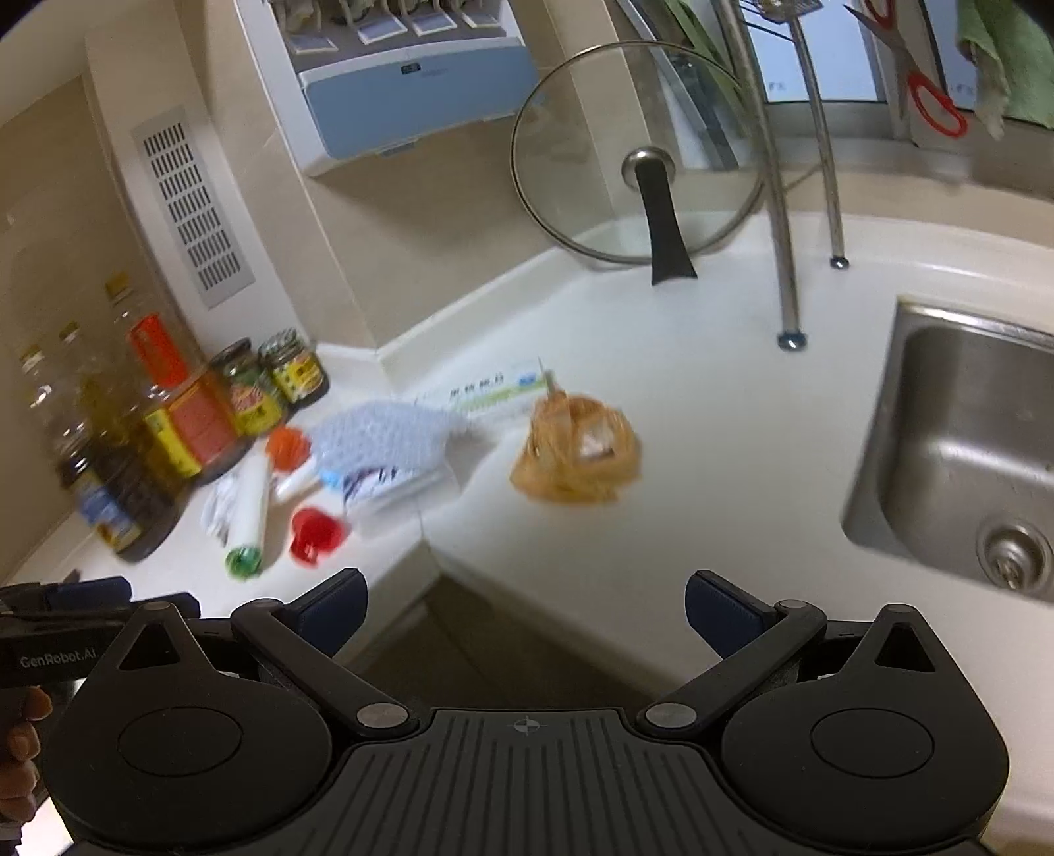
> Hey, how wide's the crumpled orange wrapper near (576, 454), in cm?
7.9 cm wide.
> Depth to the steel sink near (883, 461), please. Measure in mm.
Looks like 273 mm.
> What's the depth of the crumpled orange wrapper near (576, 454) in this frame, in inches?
It's about 12.0 in away.
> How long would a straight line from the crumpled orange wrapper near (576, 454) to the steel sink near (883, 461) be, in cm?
Straight line: 21.8 cm.
